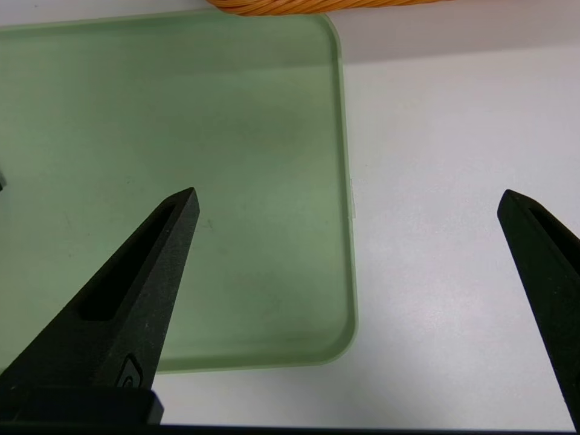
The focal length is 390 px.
point (54, 204) depth value: 31.7 centimeters
point (579, 93) range from camera: 28.2 centimeters
point (354, 101) depth from viewpoint: 29.6 centimeters
Euclidean distance point (579, 93) to point (54, 204): 41.3 centimeters
Distance (point (354, 101), point (502, 115)): 11.3 centimeters
point (20, 281) depth: 32.5 centimeters
